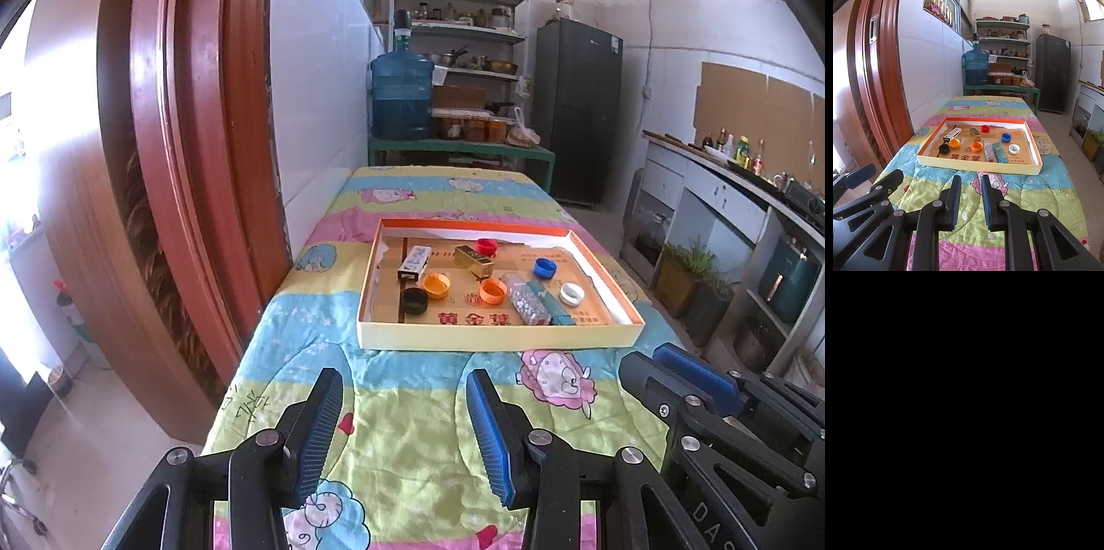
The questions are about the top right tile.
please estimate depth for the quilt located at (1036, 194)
Around 21.6 cm.

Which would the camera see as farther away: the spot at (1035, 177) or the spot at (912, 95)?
The spot at (912, 95).

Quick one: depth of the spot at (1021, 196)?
Around 21.8 cm.

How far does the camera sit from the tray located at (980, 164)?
Around 27.1 cm.

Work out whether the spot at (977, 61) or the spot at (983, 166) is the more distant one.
The spot at (977, 61).

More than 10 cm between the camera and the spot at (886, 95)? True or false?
True.

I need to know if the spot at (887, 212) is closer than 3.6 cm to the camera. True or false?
False.

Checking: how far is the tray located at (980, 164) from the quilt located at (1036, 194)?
Around 13.9 cm.

